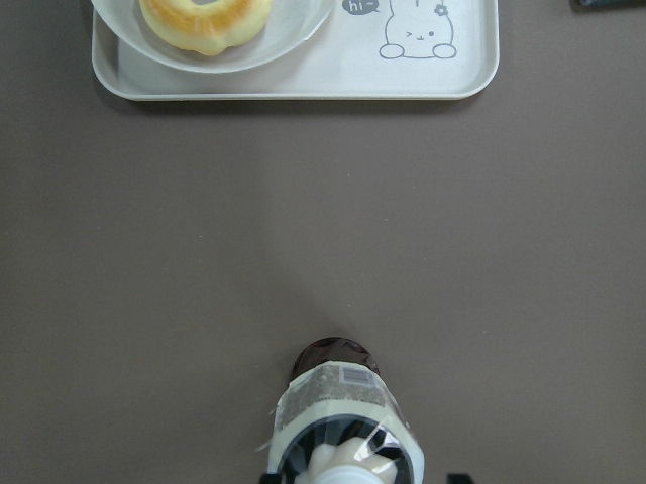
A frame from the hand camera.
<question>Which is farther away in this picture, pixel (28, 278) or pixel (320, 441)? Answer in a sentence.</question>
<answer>Pixel (28, 278) is the farther one.</answer>
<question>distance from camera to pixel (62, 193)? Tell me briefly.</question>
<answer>Approximately 355 mm.</answer>
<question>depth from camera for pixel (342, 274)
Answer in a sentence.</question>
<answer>It's about 352 mm away.</answer>
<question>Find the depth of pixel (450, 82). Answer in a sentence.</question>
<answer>Its depth is about 361 mm.</answer>
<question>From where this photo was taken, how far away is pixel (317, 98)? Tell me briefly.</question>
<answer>356 mm from the camera.</answer>
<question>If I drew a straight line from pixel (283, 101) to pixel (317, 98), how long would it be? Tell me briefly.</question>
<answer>roughly 27 mm</answer>
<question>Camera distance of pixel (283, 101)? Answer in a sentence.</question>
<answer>It's 361 mm away.</answer>
